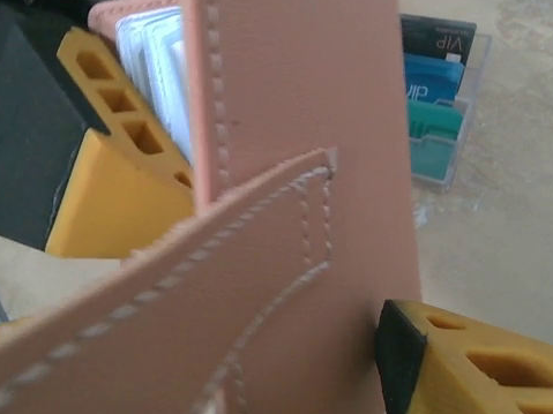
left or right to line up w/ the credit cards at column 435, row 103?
right
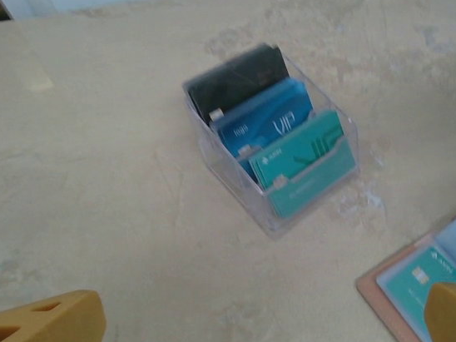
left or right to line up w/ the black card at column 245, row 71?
left
